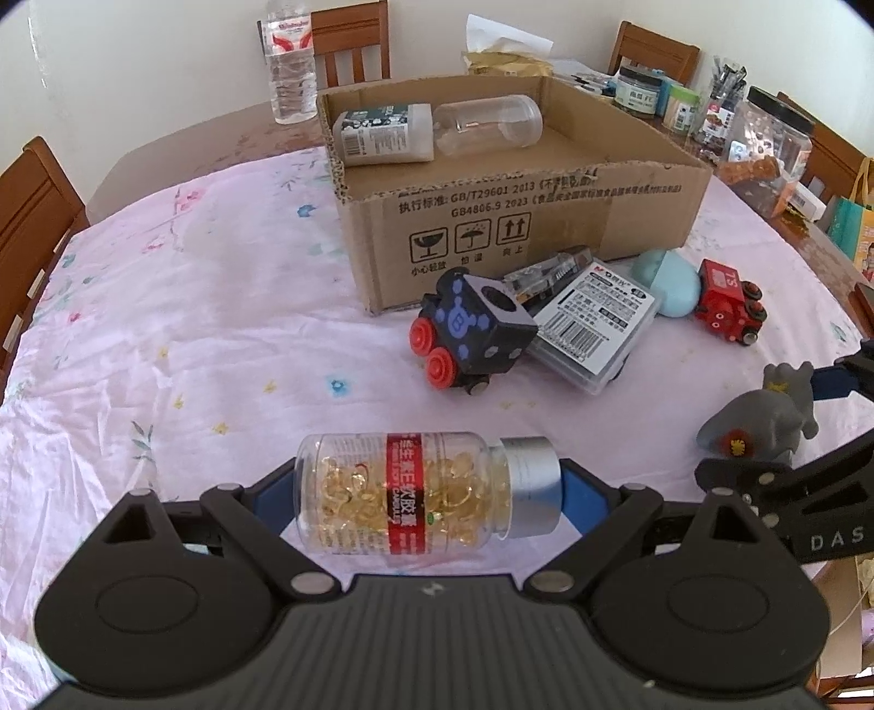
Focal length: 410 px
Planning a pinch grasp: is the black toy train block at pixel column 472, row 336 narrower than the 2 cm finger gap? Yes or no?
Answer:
no
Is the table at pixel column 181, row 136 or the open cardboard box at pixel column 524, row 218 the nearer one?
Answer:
the open cardboard box
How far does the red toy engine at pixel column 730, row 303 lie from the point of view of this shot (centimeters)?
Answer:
21 cm
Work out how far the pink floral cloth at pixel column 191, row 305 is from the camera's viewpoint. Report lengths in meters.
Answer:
0.23 m
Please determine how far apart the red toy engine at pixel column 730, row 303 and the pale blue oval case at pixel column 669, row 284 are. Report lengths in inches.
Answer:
2 in
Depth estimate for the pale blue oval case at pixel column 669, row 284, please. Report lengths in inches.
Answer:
9 in
